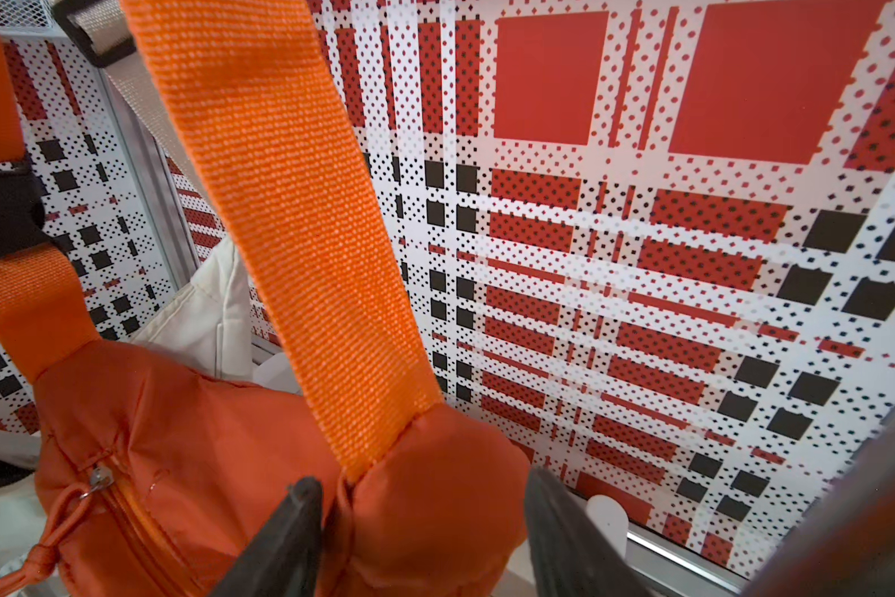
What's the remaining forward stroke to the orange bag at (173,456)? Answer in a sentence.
The forward distance from the fingertips along the gripper's axis to the orange bag at (173,456) is 3.5 inches.
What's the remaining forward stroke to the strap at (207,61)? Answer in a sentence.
The forward distance from the fingertips along the gripper's axis to the strap at (207,61) is 0.7 inches.
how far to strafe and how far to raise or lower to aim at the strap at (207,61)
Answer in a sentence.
The horizontal and vertical correction to target the strap at (207,61) is 1.6 inches left and 3.6 inches up.
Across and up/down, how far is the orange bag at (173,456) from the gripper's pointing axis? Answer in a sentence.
Aligning the claw with the orange bag at (173,456) in the gripper's frame takes 5.5 inches left and 3.4 inches down.
